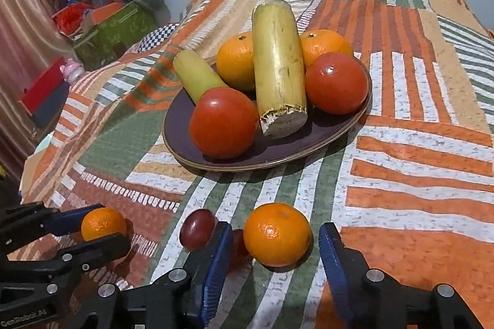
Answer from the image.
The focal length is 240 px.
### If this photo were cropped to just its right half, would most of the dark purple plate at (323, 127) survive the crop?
yes

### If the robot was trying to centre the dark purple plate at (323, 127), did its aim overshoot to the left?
yes

